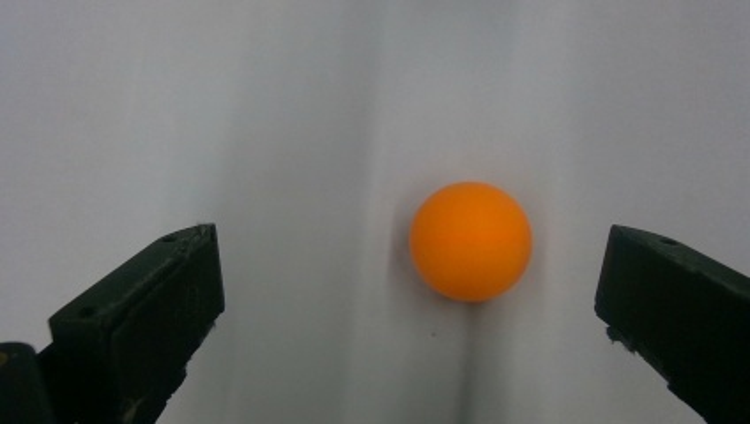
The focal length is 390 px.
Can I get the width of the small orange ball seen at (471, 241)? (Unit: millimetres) 39mm
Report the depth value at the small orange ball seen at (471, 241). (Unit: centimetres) 11.7cm
